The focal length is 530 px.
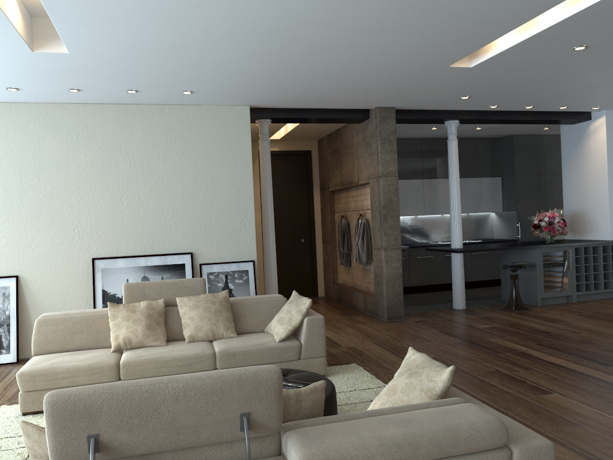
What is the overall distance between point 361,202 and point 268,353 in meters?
4.17

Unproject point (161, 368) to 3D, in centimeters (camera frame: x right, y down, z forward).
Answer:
(-122, 117, 446)

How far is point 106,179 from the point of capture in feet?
21.1

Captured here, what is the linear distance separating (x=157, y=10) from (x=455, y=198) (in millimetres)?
5617

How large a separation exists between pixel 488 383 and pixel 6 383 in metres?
4.57

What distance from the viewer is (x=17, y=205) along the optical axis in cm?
618

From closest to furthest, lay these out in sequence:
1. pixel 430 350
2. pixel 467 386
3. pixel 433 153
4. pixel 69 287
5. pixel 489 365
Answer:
pixel 467 386
pixel 489 365
pixel 430 350
pixel 69 287
pixel 433 153

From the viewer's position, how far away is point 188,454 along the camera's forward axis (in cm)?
190

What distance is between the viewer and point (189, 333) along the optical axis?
193 inches

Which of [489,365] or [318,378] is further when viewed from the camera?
[489,365]

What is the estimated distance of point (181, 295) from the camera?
17.1 ft

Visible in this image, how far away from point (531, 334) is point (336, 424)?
16.5 feet

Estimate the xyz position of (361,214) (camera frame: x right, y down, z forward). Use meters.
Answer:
(0.86, -0.25, 8.24)

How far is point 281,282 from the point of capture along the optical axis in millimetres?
10081

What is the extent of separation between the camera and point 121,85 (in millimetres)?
5675

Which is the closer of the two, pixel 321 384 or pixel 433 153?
pixel 321 384

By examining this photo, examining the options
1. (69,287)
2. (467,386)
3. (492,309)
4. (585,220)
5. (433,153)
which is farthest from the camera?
(433,153)

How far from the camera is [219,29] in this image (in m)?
4.16

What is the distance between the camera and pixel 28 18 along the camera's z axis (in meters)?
4.39

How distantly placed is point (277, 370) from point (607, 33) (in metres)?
4.54

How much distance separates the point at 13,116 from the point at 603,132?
8.42 m

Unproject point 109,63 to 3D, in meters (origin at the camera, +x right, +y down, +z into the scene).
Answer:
(-1.82, -1.53, 4.90)

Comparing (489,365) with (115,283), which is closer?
(489,365)
